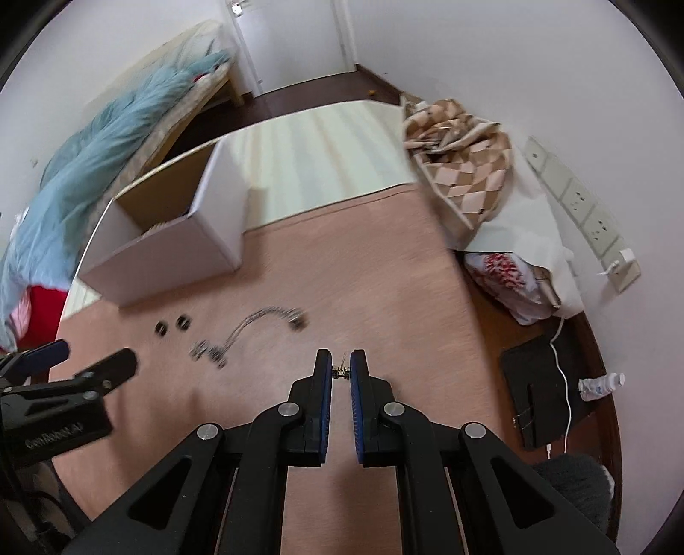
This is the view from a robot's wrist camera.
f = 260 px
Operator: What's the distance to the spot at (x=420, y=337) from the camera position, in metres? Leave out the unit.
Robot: 0.161
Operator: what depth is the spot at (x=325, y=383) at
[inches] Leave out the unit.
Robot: 3.7
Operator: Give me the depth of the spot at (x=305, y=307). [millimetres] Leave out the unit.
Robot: 186
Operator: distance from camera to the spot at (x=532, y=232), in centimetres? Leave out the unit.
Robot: 45.7
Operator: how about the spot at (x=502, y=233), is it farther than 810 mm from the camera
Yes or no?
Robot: no
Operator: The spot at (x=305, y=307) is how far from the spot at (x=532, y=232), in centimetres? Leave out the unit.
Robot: 54.1
